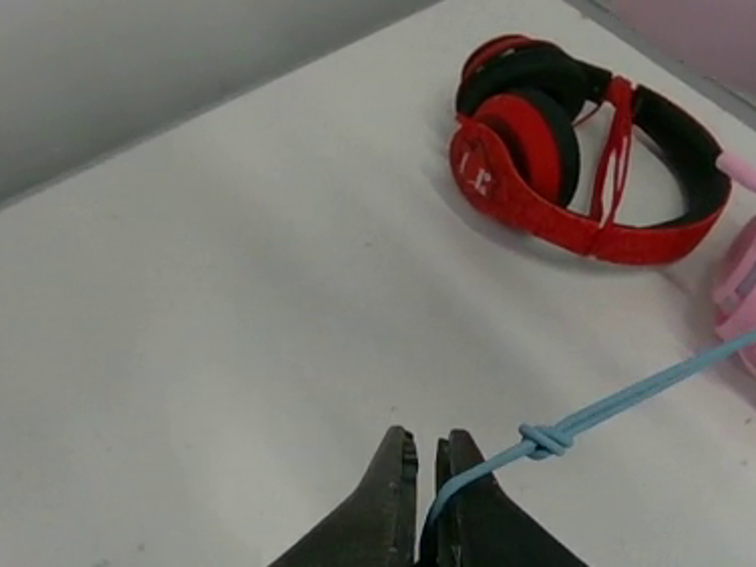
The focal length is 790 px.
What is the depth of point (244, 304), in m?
0.497
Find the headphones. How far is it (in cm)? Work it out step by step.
Pixel: (521, 87)
Endpoints: (456, 100), (715, 221)
Size in pixels = √((715 − 456)² + (221 − 100)²) = 286 px
Real size ≈ 18.8 cm
Distance from the camera = focal length × real size ÷ size in pixels = 790 × 18.8 ÷ 286 = 51.9 cm
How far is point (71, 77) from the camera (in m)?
0.617
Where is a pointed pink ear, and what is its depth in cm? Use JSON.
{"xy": [750, 5], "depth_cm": 12.7}
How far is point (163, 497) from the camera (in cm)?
42.3
